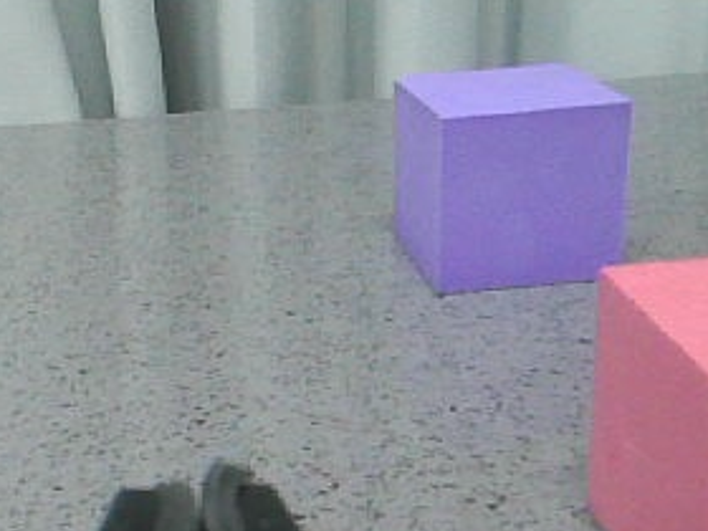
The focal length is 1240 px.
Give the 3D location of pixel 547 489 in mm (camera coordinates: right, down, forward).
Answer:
(45, 53, 301)

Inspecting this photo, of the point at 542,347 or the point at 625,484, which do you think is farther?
the point at 542,347

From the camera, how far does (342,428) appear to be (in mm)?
329

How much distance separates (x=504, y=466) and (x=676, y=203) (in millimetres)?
214

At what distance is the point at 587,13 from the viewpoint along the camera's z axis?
2.257 feet

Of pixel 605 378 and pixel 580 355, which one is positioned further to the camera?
pixel 580 355

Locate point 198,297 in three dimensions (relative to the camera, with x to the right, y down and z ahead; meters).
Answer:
(-0.052, 0.011, 0.412)

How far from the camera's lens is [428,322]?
392mm

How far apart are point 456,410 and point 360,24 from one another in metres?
0.383

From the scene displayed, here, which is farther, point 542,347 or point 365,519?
point 542,347

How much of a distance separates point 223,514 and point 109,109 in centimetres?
57.0

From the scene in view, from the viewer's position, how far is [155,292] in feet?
1.370

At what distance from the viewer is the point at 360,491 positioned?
0.983 feet

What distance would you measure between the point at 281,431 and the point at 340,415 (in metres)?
0.017

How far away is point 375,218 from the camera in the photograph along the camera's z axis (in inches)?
19.08

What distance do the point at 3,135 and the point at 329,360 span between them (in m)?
0.315

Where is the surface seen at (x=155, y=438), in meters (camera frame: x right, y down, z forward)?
(-0.052, 0.046, 0.323)

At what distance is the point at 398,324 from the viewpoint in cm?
39.0

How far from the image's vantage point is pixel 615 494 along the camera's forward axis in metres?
0.277

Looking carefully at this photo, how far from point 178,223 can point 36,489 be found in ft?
0.648

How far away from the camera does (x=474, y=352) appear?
0.371 metres
